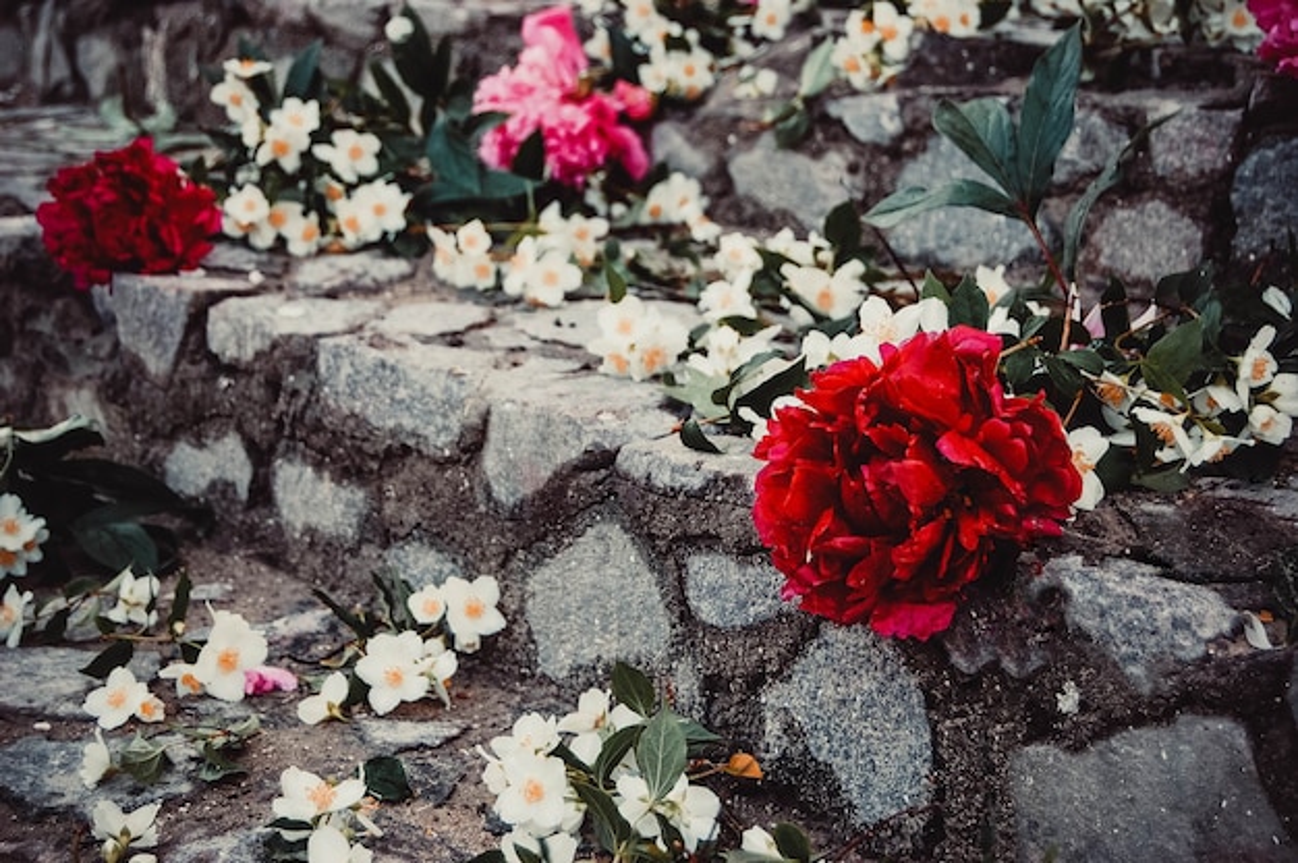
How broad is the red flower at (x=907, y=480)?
About 12.5 centimeters
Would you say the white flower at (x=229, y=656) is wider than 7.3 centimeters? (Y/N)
N
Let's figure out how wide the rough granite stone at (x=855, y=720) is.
About 8.3 centimeters
